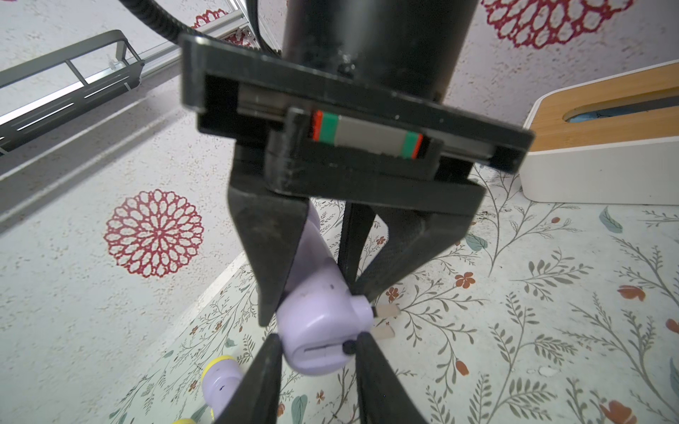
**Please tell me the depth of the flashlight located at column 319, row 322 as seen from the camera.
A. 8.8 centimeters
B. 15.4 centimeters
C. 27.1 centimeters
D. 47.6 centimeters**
A

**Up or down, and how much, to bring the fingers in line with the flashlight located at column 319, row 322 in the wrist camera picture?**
up by 1.4 centimeters

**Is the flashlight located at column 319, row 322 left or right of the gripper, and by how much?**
left by 0.2 centimeters

